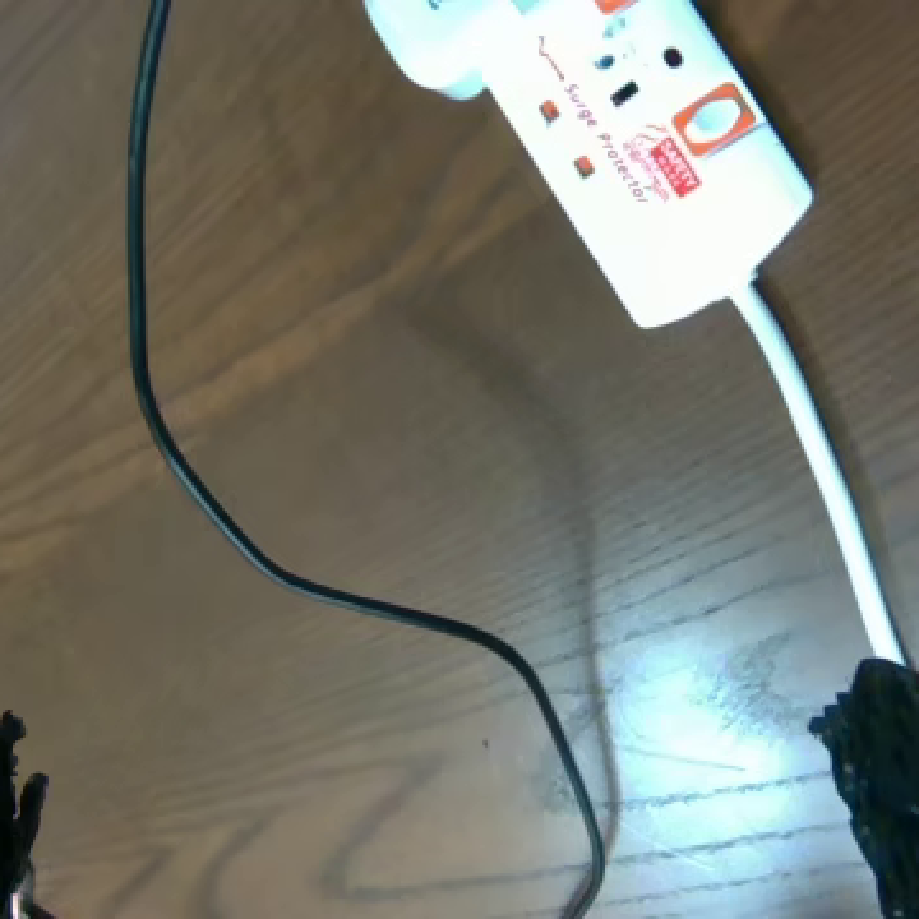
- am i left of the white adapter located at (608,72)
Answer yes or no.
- yes
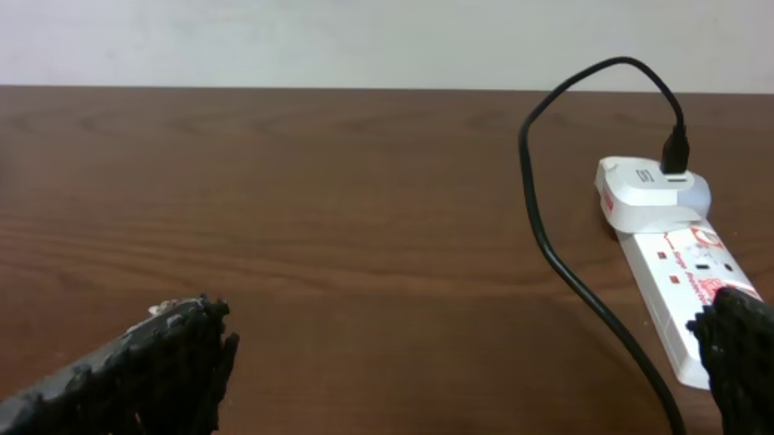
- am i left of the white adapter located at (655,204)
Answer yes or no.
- yes
